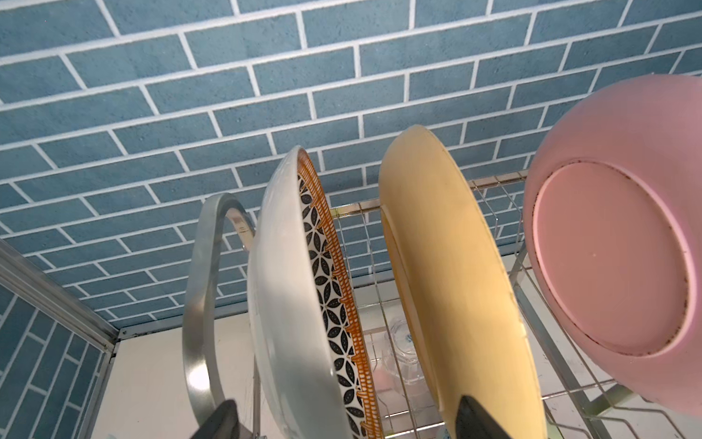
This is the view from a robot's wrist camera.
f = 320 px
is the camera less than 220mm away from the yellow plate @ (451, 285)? Yes
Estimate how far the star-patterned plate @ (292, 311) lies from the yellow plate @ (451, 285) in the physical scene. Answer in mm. Approx. 59mm
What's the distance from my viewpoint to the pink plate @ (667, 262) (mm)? Approx. 169mm
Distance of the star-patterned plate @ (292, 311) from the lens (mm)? Approx. 114mm
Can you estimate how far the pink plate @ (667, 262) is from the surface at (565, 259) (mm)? Approx. 61mm
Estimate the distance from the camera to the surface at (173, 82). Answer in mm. Approx. 359mm
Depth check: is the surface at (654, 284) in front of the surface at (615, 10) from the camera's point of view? Yes
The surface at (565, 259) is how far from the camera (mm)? Approx. 228mm
